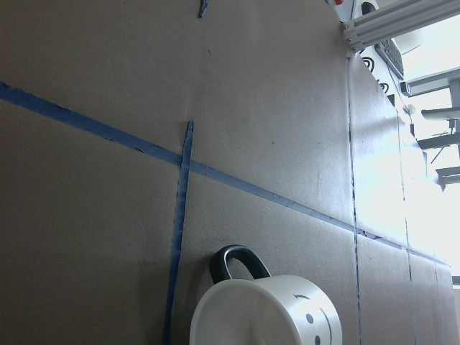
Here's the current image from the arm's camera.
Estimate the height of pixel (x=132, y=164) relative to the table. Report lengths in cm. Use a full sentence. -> Measured up from the table, pixel (x=132, y=164) is at 0.0 centimeters.
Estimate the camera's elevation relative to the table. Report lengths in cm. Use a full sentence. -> The camera is 19.3 centimeters above the table.
